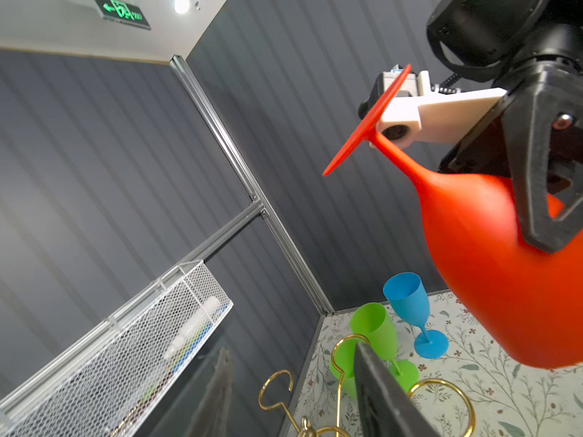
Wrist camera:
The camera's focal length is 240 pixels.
pixel (468, 274) distance from viewpoint: 6 inches.
measured depth of pixel (419, 27): 21 inches.
pixel (82, 354) camera range: 15 inches.
pixel (558, 298) camera distance: 5 inches.
nearest pick (pixel (461, 231), pixel (45, 364)): Pixel (461, 231).
sensor-to-pixel (152, 353) distance: 16 inches.
distance between pixel (419, 27) and pixel (558, 298): 24 inches.
